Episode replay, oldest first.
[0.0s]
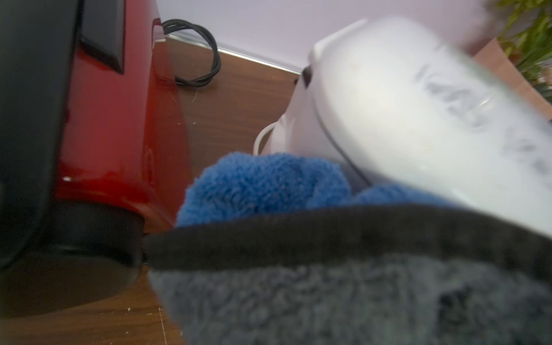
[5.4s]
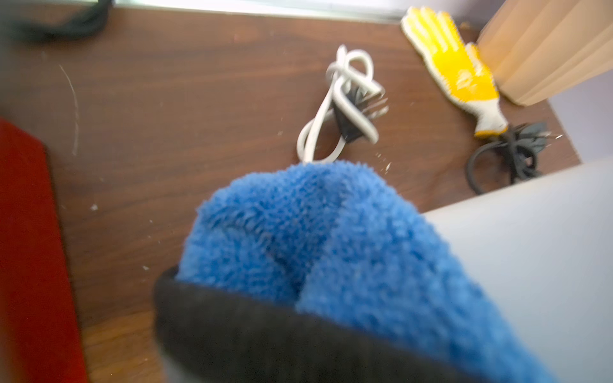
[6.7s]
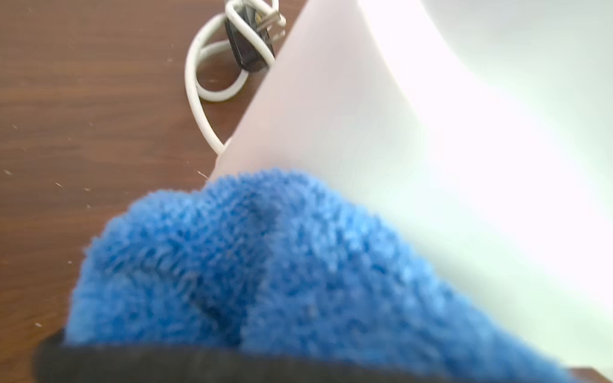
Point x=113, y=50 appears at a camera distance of 236 millimetres.
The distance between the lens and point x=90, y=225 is 176 millimetres.
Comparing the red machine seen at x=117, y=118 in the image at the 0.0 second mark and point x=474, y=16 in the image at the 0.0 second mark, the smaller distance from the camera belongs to the red machine seen at x=117, y=118 in the image at the 0.0 second mark.
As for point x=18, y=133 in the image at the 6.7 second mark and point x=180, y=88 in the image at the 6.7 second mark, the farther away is point x=180, y=88 in the image at the 6.7 second mark.
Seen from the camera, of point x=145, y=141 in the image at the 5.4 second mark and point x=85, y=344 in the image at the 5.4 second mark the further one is point x=145, y=141 in the image at the 5.4 second mark.
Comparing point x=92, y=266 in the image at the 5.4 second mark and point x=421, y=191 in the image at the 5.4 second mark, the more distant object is point x=421, y=191 in the image at the 5.4 second mark.
